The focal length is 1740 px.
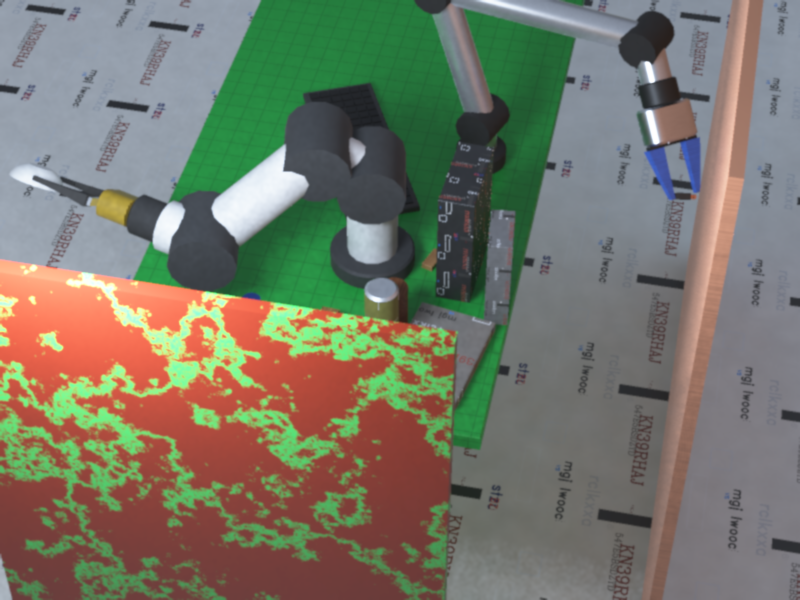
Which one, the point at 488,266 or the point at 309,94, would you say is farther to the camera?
the point at 309,94

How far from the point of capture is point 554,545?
3.56 m

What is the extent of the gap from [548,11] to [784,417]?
133.6 cm

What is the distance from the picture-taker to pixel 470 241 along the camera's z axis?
9.090 feet

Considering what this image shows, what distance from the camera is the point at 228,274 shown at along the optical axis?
271.3 centimetres

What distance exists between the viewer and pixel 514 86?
10.747 ft

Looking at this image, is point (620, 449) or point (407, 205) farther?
point (620, 449)

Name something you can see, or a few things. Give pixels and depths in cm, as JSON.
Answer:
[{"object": "bowl", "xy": [36, 170], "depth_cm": 278.1}]

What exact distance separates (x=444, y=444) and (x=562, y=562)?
1480mm

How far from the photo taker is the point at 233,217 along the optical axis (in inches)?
106.57

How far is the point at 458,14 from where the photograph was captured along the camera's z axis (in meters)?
2.92

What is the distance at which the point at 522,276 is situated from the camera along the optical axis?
13.522 ft

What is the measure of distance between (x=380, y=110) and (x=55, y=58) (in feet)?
5.84

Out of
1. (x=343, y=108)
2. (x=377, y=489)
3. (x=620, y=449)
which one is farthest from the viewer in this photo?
(x=620, y=449)

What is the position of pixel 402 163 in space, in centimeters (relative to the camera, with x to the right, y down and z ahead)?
(0.4, -21.9, 278.5)

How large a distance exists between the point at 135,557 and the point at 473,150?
86.3 centimetres

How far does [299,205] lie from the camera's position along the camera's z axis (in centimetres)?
303.6

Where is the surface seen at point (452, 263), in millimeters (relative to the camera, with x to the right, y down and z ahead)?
(85, -59, 2815)
